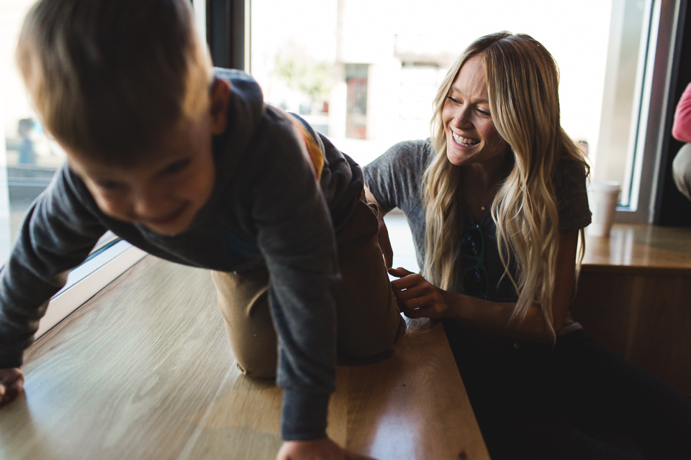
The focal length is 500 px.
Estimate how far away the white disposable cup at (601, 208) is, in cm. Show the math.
Endpoints: (604, 181), (604, 236)
Actual size ~ 18.8 cm
Apparent size = 236 - 181 = 55 px
Depth = focal length * actual size / apparent size = 500 * 18.8 / 55 = 170.9 cm
